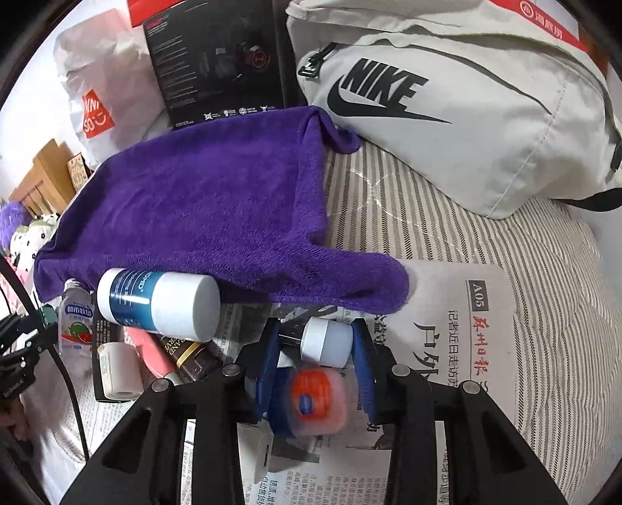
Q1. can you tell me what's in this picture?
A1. a black gripper is reaching over a cluttered bed with small bottles, a folded cloth, some newspaper and a sports bag on it.

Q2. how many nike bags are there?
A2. there's one.

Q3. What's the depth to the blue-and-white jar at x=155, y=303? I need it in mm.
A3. Estimated at 97 millimeters.

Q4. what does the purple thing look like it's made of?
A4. it looks like soft, fuzzy towel fabric.

